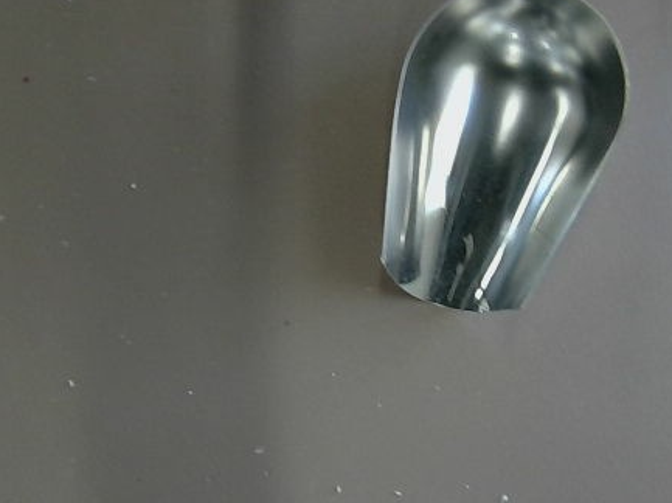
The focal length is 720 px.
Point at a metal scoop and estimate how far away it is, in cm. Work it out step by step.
Position in the image: (512, 78)
Opposite edges: (402, 76), (621, 112)
Apparent size = √((621 − 402)² + (112 − 76)²) = 222 px
True size ≈ 9.6 cm
Depth = focal length × true size ÷ apparent size = 720 × 9.6 ÷ 222 = 31.1 cm
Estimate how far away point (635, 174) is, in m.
0.348
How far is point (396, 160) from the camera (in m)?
0.316
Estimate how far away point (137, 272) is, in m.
0.343
